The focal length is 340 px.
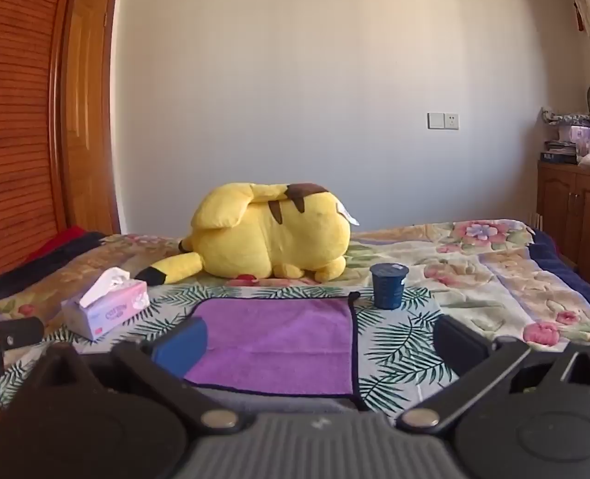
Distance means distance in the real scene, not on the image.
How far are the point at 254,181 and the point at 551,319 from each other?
1488 mm

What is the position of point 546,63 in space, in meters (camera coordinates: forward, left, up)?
(1.281, -1.331, 0.958)

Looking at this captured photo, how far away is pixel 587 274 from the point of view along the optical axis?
103.5 cm

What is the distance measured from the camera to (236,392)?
1.122 ft

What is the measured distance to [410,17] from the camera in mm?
1375

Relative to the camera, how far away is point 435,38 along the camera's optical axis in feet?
4.538

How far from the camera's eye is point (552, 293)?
0.528m

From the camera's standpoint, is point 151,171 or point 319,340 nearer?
point 319,340

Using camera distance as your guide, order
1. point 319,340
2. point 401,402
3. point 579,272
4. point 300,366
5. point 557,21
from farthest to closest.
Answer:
point 557,21
point 579,272
point 319,340
point 300,366
point 401,402

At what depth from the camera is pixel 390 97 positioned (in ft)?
4.941

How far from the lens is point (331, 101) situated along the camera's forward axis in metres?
1.557

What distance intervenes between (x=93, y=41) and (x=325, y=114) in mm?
1419

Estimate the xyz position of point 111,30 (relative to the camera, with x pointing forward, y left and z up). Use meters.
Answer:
(1.555, 1.136, 1.248)

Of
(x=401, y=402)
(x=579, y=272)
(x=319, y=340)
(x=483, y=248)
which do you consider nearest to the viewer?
(x=401, y=402)

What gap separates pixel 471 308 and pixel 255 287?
407 millimetres

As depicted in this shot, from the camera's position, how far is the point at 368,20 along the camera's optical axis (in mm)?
1416

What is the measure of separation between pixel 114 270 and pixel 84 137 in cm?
142.9

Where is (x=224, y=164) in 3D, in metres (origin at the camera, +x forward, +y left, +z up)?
(1.723, 0.367, 0.385)

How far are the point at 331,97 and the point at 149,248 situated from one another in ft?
3.637

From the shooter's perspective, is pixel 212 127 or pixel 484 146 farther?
pixel 212 127

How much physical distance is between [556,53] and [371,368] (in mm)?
1976

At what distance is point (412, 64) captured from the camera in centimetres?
144.2

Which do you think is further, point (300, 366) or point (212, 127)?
point (212, 127)
